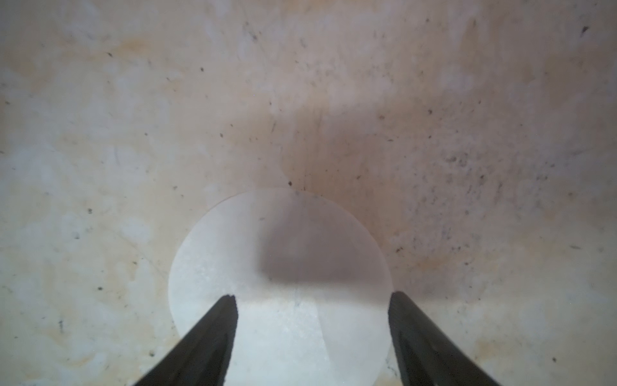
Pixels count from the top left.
State how much farther from the camera the spot at (488, 360) is than the spot at (212, 342). In centimeters, please. Return JSON.
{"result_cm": 4.7}

Is the paper seen at (280, 267) less than 30 cm out from the lens? Return JSON.
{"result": true}

In this picture, how far from the camera is the spot at (96, 28)? In centimeters, please. Return JSON.
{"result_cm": 10.8}

Find the distance between the paper seen at (280, 267) and the spot at (96, 28). In centimeters, please. Return JSON.
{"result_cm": 14.6}

Say the depth of the spot at (227, 161). In centimeters, please. Return JSON.
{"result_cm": 11.3}

